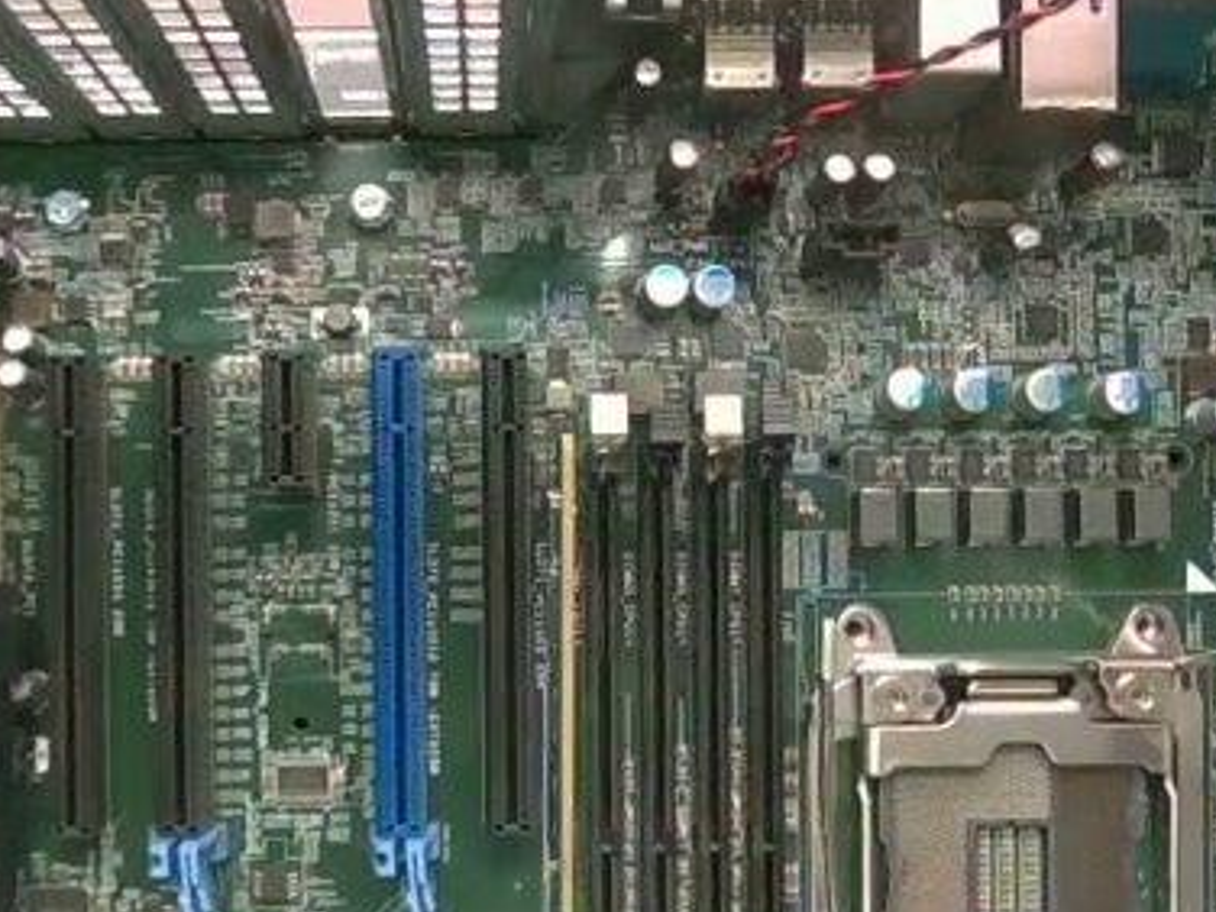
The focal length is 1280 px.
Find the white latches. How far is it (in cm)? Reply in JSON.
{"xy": [719, 418], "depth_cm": 22.6}
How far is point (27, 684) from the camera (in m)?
0.236
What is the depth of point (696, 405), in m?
0.238
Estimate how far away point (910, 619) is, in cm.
24.5
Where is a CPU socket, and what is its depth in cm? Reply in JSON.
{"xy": [1004, 865], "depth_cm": 24.3}
